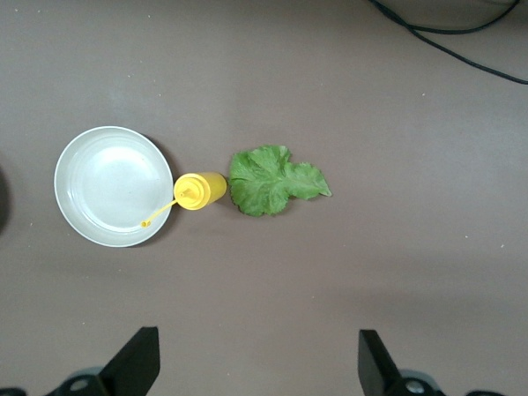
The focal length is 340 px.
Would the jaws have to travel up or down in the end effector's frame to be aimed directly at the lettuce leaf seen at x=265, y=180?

up

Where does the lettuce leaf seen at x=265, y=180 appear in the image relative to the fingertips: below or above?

above

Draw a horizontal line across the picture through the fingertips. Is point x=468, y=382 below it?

yes

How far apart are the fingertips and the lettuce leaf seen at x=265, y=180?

16.4 in

